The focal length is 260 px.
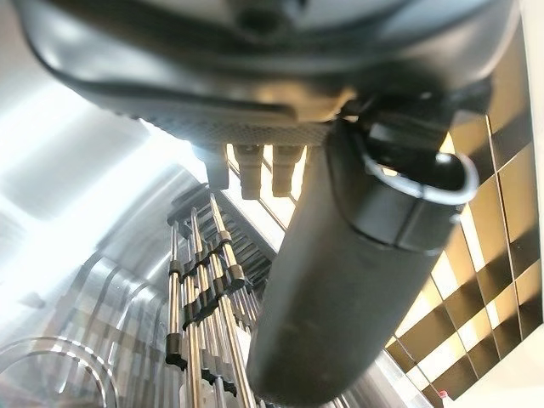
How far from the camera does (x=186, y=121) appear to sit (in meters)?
0.066

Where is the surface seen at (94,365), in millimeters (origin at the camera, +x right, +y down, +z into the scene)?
(-227, 180, 308)

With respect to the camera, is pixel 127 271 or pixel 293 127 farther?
pixel 127 271

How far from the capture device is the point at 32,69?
286 mm

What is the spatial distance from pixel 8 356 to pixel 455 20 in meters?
0.422

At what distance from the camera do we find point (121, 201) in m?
0.379

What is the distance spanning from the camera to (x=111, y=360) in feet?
1.069

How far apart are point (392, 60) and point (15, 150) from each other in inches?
18.03

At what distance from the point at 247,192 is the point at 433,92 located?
10.9 centimetres

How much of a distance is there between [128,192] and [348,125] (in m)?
0.398

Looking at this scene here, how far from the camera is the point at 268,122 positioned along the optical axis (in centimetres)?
6.4

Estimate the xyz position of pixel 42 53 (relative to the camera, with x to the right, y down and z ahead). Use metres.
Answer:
(-0.046, -0.031, 0.048)

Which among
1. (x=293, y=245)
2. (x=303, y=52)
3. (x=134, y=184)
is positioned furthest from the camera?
(x=134, y=184)

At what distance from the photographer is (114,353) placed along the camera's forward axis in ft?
1.097

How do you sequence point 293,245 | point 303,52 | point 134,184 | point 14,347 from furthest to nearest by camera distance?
point 134,184 → point 14,347 → point 293,245 → point 303,52

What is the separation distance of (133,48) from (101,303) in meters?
0.431

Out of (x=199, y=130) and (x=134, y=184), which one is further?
(x=134, y=184)

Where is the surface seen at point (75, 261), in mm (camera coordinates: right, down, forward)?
(-313, 69, 386)

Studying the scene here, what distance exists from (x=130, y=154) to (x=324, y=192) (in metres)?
0.375

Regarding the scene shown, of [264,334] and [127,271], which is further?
[127,271]

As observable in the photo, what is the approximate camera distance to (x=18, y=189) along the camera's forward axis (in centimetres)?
34.5

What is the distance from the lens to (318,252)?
6.1 cm

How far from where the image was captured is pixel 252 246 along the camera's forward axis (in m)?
0.453
